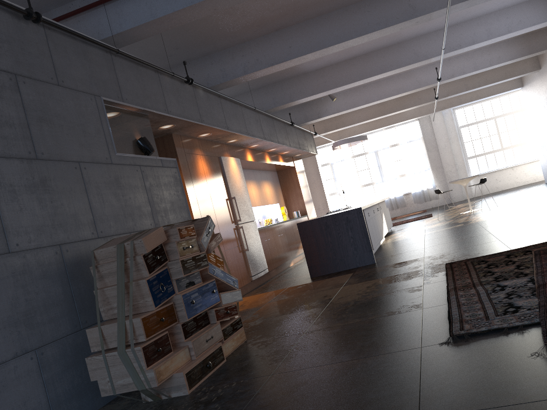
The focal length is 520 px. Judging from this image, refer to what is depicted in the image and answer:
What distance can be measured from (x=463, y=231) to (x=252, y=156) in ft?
15.0

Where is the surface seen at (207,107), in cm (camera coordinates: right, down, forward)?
(-100, -148, 794)

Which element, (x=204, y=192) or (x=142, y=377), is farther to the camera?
(x=204, y=192)

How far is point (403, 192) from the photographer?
2169cm

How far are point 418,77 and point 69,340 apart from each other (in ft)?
37.2

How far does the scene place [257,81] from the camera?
35.2ft

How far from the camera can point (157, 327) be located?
12.9ft

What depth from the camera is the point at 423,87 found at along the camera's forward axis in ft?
43.0

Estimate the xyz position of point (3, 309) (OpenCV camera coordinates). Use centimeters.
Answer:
(-179, 70, 353)

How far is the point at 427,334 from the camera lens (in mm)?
3695

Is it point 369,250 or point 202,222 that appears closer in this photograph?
point 202,222

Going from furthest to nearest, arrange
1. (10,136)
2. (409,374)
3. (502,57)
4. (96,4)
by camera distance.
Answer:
(502,57) > (96,4) > (10,136) > (409,374)

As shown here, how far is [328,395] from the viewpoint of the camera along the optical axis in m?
3.03

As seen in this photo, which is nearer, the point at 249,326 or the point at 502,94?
the point at 249,326

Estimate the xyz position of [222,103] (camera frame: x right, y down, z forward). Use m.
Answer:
(-0.84, -1.68, 8.63)

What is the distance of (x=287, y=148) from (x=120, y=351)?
359 inches

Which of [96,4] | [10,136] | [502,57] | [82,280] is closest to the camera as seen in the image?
[10,136]

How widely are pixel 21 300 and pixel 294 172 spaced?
1111 centimetres

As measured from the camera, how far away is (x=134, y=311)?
4021 millimetres

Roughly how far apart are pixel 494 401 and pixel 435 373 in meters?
0.57

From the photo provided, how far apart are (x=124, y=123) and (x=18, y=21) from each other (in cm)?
156

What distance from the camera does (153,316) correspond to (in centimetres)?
393

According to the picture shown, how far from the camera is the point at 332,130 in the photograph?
16718 millimetres
